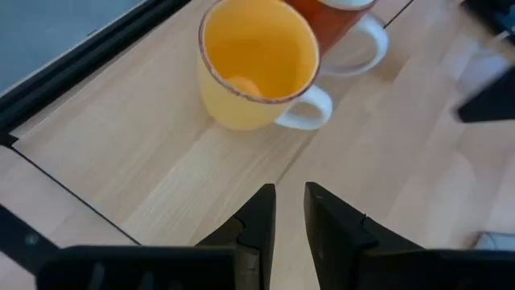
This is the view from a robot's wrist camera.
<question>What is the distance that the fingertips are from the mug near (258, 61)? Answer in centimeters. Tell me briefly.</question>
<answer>It measures 16.2 cm.</answer>
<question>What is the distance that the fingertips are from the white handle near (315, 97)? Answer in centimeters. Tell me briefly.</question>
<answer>It measures 10.9 cm.</answer>
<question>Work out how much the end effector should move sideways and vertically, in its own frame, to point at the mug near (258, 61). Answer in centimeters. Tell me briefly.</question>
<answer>Shift 1.2 cm to the left and 4.8 cm up.</answer>
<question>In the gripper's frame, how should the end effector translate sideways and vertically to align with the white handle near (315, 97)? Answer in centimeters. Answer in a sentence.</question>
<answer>Move the gripper 3.2 cm to the right and 2.4 cm up.</answer>
